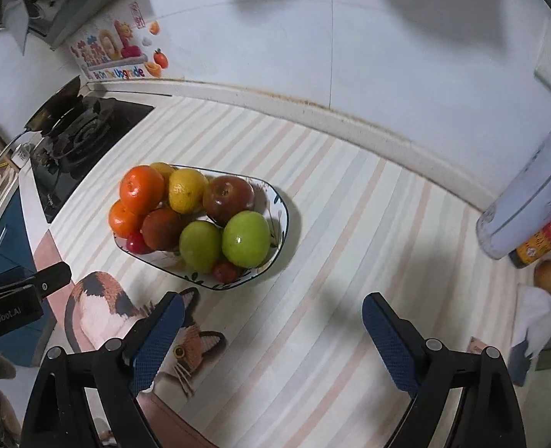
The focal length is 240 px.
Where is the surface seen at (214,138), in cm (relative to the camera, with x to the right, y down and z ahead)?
(-11.3, -16.1, 41.7)

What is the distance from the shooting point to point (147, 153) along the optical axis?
1.393 feet

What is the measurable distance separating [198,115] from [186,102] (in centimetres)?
8.8

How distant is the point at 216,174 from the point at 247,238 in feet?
0.46

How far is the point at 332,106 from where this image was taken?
1.165 feet

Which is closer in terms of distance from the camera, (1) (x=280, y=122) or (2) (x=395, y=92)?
(2) (x=395, y=92)

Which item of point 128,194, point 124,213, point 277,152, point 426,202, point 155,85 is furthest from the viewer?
point 155,85

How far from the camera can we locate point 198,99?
1.645 ft

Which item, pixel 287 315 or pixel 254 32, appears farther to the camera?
pixel 254 32

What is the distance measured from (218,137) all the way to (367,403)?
0.48 meters

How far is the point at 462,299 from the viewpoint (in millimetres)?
237

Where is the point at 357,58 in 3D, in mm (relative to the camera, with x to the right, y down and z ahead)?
(113, -229, 256)

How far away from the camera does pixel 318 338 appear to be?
0.24 metres

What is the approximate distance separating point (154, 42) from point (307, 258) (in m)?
0.60

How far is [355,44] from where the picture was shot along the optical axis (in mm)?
238

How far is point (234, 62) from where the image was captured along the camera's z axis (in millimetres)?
372

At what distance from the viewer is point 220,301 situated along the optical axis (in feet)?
0.90

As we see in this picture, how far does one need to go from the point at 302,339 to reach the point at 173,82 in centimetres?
63.4

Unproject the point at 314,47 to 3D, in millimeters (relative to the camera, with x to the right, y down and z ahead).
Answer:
(58, -259, 274)

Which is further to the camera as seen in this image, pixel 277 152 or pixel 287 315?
pixel 277 152

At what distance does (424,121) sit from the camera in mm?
271

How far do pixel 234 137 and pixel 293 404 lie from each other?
422 millimetres

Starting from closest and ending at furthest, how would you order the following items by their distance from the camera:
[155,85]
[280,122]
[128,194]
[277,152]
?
1. [128,194]
2. [277,152]
3. [280,122]
4. [155,85]
